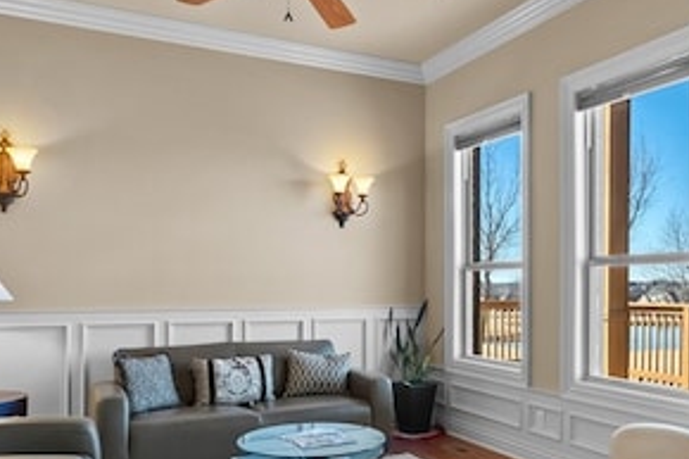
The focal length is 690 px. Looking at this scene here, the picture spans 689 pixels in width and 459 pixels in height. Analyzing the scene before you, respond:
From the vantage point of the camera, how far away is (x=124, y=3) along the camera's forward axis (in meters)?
5.07

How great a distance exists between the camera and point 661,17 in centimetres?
372

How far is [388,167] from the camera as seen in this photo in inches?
239

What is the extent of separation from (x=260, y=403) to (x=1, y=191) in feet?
7.18

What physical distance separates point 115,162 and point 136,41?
0.90m

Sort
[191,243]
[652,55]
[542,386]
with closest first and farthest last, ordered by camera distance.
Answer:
[652,55]
[542,386]
[191,243]

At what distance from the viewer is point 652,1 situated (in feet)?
12.4

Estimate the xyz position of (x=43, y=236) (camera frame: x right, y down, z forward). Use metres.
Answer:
(-2.02, 0.08, 5.01)

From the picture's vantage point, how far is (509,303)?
5.18 meters

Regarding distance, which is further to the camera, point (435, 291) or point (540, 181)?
point (435, 291)

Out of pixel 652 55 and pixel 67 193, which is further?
pixel 67 193

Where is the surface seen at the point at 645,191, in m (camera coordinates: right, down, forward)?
(1.83, -0.22, 4.06)

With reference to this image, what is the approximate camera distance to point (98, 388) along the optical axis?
438 centimetres

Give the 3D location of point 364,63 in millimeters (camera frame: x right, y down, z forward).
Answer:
(201, -1358, 5961)

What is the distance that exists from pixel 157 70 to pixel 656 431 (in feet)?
14.0

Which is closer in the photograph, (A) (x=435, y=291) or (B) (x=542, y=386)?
(B) (x=542, y=386)

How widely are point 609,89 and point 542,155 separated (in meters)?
0.66

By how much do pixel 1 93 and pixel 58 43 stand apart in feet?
1.68

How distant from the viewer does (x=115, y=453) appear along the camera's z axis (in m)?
4.09

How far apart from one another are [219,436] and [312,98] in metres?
2.85

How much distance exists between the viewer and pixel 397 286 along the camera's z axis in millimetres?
6020

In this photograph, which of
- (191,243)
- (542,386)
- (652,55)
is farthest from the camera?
(191,243)

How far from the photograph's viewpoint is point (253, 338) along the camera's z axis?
549 cm
